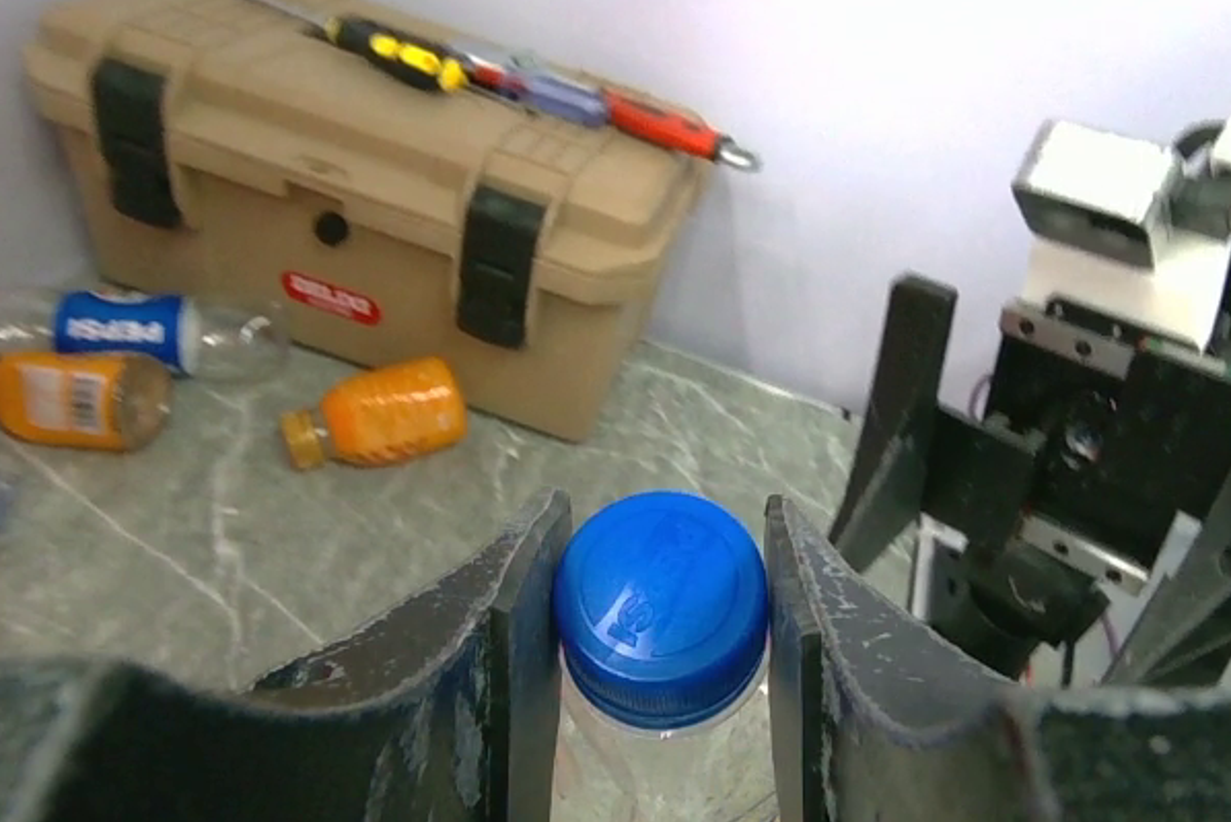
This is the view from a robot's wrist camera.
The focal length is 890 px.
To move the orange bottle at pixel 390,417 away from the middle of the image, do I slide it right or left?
left
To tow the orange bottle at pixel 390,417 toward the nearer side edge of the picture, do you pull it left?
yes
